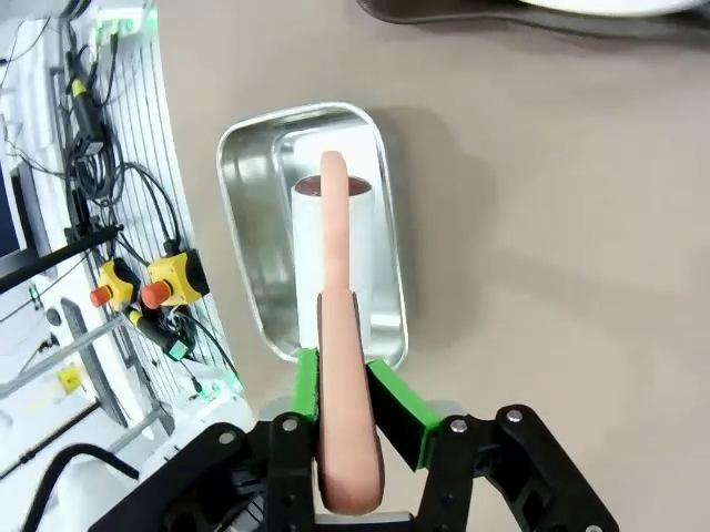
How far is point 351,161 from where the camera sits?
0.940 feet

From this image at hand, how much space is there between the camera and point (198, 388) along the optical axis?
690 millimetres

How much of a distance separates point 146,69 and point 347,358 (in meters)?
0.63

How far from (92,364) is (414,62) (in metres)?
1.12

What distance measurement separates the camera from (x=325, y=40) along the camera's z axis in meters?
0.26

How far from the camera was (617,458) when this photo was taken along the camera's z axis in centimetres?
27.6

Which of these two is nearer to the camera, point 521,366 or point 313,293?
point 313,293

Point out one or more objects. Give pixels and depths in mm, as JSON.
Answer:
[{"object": "steel pan", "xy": [240, 200], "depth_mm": 288}, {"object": "pink handle", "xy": [336, 321], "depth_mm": 150}]

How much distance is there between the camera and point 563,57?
19.6 centimetres

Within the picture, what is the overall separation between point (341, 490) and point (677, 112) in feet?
0.86

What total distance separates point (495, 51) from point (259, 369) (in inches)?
14.91

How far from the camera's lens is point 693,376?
22.2 centimetres

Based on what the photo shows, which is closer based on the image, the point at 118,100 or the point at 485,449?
the point at 485,449

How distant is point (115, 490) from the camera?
1.539ft

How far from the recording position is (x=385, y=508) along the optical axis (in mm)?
435

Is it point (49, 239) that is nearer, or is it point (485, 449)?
point (485, 449)

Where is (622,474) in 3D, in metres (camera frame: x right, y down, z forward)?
(0.244, 0.186, 0.278)

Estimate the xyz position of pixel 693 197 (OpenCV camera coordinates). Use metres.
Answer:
(0.212, -0.047, 0.186)
